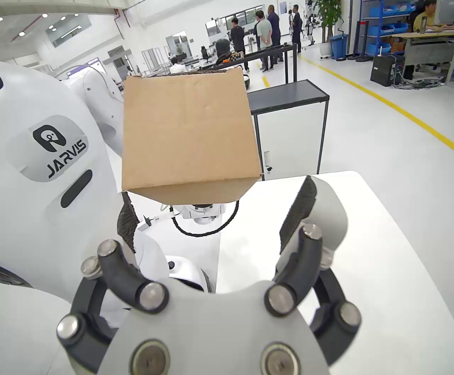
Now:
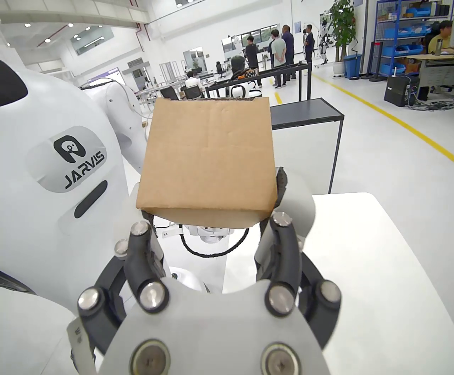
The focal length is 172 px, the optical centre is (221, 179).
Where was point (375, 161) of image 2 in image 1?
[362, 141]
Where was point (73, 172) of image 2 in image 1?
[55, 161]
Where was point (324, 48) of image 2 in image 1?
[310, 29]
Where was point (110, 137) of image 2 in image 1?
[91, 126]
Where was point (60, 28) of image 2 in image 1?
[34, 20]
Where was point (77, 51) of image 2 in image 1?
[54, 43]
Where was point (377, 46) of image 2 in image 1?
[362, 25]
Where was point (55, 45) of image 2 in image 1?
[30, 38]
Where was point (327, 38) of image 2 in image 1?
[313, 18]
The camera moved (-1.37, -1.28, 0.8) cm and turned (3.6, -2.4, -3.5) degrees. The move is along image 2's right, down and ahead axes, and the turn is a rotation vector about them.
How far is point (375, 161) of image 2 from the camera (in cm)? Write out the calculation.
Match in image 1: (362, 141)
Lens distortion: too large to triangulate
Depth by eye ~ 185.7 cm
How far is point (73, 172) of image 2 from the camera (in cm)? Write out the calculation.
Match in image 1: (55, 161)
Lens distortion: too large to triangulate
Depth by eye ~ 20.7 cm
